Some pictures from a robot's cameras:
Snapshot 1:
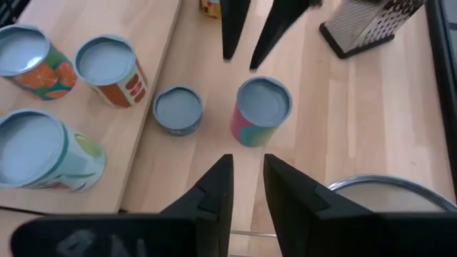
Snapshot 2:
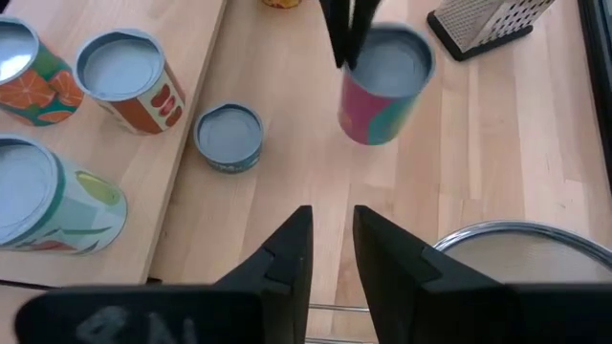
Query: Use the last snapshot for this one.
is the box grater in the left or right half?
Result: right
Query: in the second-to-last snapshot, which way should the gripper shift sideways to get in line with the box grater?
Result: right
